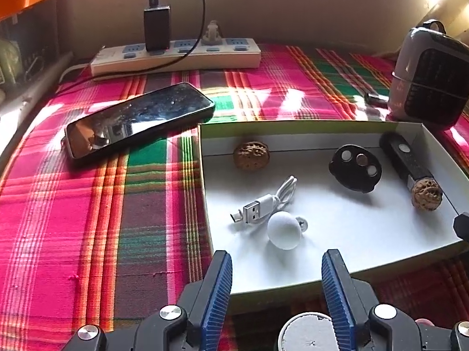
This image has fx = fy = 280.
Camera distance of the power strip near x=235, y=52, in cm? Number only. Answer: 38.0
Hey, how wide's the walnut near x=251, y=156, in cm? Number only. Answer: 3.0
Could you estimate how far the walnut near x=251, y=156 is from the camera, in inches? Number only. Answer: 8.9
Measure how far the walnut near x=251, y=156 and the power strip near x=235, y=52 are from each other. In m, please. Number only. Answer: 0.233
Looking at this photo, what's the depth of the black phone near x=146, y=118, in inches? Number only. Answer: 10.4
